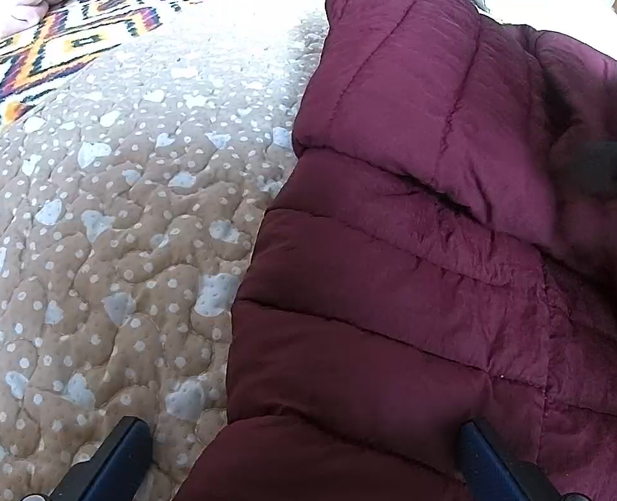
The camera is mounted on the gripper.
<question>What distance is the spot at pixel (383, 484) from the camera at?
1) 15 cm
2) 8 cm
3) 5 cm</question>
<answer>2</answer>
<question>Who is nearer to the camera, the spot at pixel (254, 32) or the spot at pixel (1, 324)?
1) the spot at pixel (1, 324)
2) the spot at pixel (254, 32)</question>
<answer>1</answer>
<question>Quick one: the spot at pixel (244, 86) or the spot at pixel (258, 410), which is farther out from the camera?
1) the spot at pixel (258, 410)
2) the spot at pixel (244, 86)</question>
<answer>2</answer>
